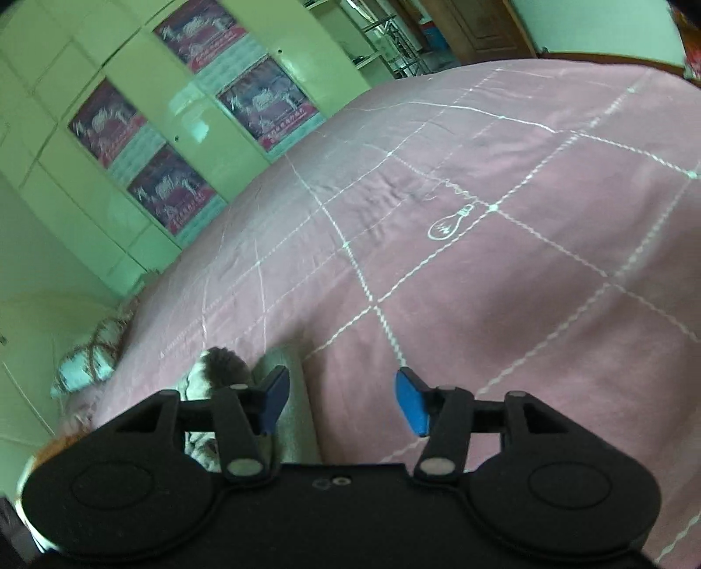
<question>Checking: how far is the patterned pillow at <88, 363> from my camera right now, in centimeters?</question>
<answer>Depth: 82.6 centimeters.</answer>
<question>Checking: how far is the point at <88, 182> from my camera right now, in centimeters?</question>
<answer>Depth: 134.9 centimeters.</answer>
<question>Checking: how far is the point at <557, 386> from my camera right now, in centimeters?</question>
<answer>Depth: 15.6 centimeters.</answer>
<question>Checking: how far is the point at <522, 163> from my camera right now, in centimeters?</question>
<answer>Depth: 30.2 centimeters.</answer>
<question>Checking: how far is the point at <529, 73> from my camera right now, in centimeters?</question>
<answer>Depth: 41.6 centimeters.</answer>
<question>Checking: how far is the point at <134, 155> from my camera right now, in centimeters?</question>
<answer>Depth: 139.1 centimeters.</answer>
